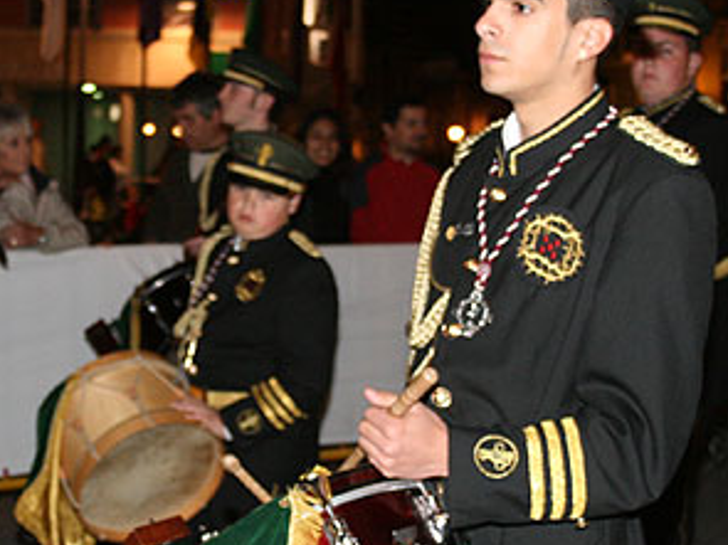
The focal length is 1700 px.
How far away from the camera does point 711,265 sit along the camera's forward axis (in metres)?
3.20

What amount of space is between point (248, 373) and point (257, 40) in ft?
37.4

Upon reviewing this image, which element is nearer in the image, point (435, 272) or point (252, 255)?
point (435, 272)

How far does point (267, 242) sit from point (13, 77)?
100ft

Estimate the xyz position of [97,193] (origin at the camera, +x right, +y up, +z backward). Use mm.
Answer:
(-3005, 890, -19124)

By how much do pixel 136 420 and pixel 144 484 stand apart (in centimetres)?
24

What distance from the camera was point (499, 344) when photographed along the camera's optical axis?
3.22 metres

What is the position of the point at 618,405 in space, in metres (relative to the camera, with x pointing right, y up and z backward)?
(0.45, -0.24, -3.05)

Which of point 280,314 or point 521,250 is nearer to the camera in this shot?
point 521,250

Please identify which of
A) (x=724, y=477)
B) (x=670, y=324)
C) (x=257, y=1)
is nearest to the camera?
(x=670, y=324)

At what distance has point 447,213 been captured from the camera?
3.54 m

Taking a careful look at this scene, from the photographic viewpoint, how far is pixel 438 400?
328 cm

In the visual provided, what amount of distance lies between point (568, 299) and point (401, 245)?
24.2 feet

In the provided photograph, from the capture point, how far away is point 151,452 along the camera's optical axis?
5621mm

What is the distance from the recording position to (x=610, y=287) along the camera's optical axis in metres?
3.10

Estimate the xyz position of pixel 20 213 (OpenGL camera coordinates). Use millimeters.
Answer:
(-1885, 325, -9308)

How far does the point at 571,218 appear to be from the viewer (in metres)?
3.19

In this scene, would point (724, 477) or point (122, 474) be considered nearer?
point (122, 474)

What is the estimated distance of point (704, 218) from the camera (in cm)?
317

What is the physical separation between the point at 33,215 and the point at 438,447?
21.8ft

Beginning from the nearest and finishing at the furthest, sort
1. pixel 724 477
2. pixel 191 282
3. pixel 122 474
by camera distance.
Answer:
pixel 122 474, pixel 191 282, pixel 724 477

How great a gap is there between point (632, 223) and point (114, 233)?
14508 mm

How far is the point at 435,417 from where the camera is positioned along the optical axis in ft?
10.0
